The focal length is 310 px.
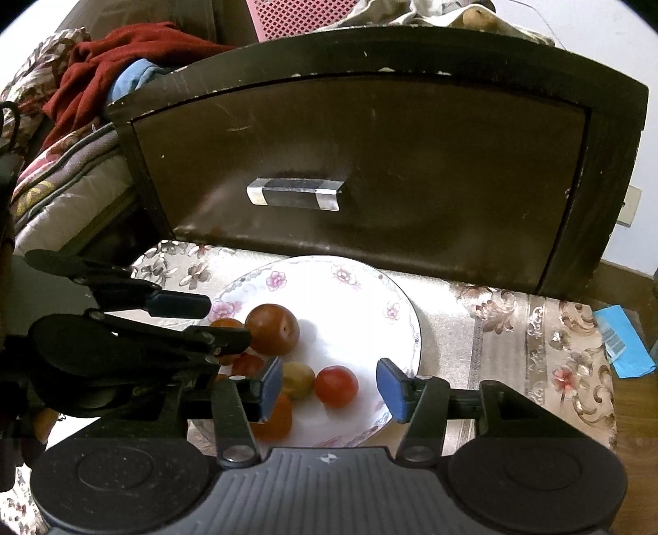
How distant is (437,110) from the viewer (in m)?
0.170

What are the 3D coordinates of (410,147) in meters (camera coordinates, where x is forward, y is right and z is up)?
(0.197, 0.057, 0.103)

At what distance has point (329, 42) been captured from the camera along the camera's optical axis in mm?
157

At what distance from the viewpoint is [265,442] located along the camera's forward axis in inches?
6.84

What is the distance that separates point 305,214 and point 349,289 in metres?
0.083

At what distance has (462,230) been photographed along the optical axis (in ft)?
0.737

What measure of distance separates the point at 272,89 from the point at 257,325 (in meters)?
0.185

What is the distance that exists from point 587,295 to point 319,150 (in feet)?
0.895

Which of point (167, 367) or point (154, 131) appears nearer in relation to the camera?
point (167, 367)

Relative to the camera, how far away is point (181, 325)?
0.283 m

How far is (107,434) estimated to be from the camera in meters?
0.051

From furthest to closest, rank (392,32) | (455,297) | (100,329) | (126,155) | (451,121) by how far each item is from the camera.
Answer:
(126,155)
(455,297)
(451,121)
(392,32)
(100,329)

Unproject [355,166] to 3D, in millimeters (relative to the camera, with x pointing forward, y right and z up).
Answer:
(226, 19, 98)

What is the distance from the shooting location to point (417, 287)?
26.2 centimetres

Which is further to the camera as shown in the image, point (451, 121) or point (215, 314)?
point (215, 314)

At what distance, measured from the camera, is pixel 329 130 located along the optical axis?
0.212m

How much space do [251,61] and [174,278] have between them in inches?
10.14

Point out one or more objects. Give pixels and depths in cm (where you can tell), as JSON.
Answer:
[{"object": "blue packet", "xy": [620, 341]}, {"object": "white flowered plate", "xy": [350, 296], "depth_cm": 25.5}, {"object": "clear handle", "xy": [295, 194]}, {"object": "floral cloth", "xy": [534, 341], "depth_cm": 20.7}]
